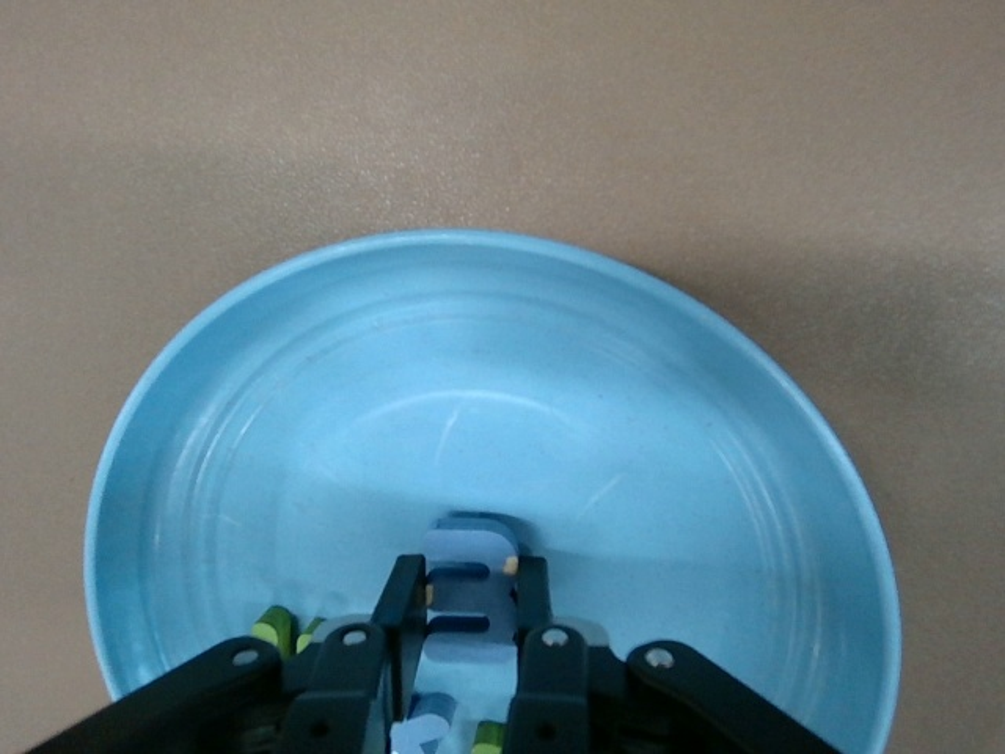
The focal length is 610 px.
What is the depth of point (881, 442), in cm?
14.9
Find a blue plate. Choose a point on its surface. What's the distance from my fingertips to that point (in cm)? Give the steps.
Where the fingertips would meet: at (469, 613), depth: about 16.4 cm
Blue plate: at (388, 384), depth: about 16.0 cm
Ahead = object depth - fingertip depth = 16.0 - 16.4 = -0.4 cm
Right of the fingertips: about -2.1 cm
Down from the fingertips: about -6.2 cm
Distance = sqrt(ahead^2 + right^2 + down^2) = sqrt((-0.4)^2 + (-2.1)^2 + (-6.2)^2) = 6.6 cm
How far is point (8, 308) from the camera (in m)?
0.177
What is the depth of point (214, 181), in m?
0.160
